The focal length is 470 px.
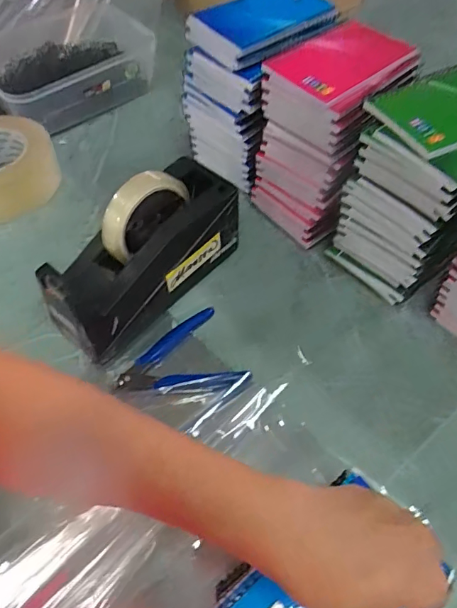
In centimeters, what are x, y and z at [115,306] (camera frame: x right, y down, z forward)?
(-10.1, 0.2, 42.0)

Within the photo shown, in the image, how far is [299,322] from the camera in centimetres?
47.3

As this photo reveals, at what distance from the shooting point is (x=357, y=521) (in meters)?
0.24

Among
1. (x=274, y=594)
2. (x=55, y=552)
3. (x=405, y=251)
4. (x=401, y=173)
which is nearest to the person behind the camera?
(x=274, y=594)

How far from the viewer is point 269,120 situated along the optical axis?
477 mm

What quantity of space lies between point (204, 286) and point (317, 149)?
0.18m

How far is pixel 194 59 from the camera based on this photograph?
501mm

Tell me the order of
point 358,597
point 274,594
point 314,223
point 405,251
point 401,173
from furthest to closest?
1. point 314,223
2. point 405,251
3. point 401,173
4. point 274,594
5. point 358,597

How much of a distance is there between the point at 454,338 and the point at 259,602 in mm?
311

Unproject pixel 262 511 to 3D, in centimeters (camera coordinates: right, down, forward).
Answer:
(1.6, 10.0, 22.5)

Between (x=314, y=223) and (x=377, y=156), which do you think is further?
(x=314, y=223)

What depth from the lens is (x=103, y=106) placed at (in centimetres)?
66.4

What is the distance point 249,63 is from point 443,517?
0.45 meters

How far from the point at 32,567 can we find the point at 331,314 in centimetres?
33.7

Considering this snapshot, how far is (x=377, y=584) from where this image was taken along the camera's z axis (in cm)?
22.2

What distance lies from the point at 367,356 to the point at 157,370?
8.06 inches

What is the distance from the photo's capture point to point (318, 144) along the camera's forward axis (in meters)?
0.45

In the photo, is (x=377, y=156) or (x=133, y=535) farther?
(x=377, y=156)

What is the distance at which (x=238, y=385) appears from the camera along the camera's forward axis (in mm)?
414

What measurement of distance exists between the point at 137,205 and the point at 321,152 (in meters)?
0.19

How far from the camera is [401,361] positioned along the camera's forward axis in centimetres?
46.0

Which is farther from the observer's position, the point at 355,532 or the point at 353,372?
the point at 353,372

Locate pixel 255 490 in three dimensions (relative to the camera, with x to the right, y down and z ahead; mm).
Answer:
(13, 92, 232)
